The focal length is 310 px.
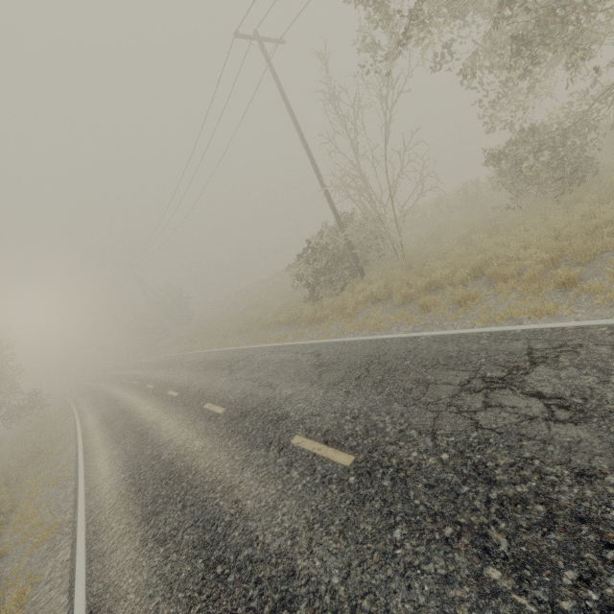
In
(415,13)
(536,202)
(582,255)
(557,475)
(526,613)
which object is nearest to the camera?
(526,613)

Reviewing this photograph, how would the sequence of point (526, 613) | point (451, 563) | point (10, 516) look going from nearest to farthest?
1. point (526, 613)
2. point (451, 563)
3. point (10, 516)

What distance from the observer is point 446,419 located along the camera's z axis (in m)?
4.15

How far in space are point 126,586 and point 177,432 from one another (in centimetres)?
437

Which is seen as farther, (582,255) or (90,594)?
(582,255)

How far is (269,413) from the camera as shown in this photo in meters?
6.89

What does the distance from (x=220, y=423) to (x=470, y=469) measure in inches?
236

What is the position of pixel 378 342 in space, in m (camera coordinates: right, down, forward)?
(1.79, 0.90, 7.68)

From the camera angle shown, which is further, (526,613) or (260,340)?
(260,340)

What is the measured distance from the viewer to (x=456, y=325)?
6.89 metres

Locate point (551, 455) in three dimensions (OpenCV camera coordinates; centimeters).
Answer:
(243, 147, 305)

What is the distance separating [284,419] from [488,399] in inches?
148

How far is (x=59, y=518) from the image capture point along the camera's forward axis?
26.0 ft

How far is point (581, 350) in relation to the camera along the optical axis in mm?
4176

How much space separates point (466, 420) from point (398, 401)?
120 centimetres

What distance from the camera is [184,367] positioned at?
16.9 m

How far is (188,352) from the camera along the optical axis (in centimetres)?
2202

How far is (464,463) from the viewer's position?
342 cm

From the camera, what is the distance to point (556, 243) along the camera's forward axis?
7469 mm

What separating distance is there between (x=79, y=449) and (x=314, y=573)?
13706mm

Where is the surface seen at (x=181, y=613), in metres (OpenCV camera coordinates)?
(-1.44, 3.52, 3.53)

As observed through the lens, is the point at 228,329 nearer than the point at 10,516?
No
